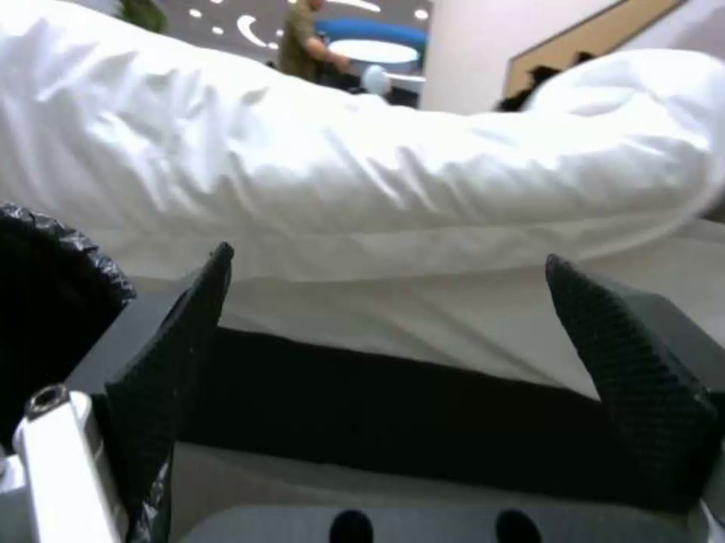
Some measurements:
Work out how far pixel (434, 473) is from the camera's viewpoint. [centimetres] Answer: 50.7cm
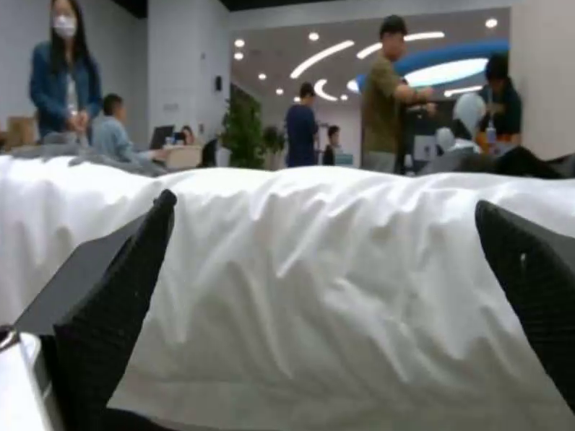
Work out how far pixel (270, 412) is from the camera's viewpoint. [centimetres] Answer: 35.4cm
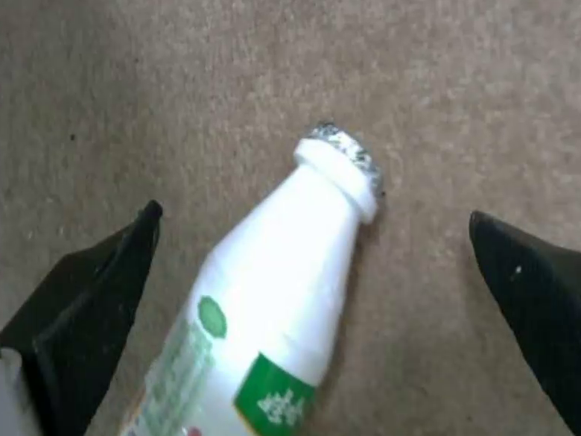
Work out how far pixel (141, 434) is from the camera's viewpoint. [centimetres] Answer: 10.2cm
